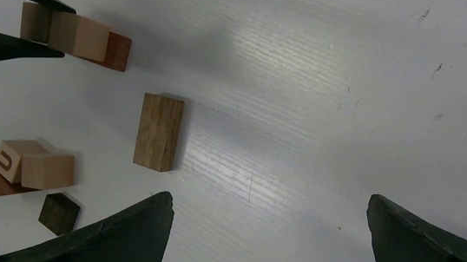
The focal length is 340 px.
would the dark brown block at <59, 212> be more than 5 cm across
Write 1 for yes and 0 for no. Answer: 0
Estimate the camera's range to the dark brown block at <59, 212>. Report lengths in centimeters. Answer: About 31.4 cm.
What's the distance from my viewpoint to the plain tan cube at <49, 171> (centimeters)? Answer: About 30.1 cm.
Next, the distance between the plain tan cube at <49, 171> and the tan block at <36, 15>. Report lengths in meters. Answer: About 0.130 m.
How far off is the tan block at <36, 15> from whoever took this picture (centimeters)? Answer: About 26.4 cm.
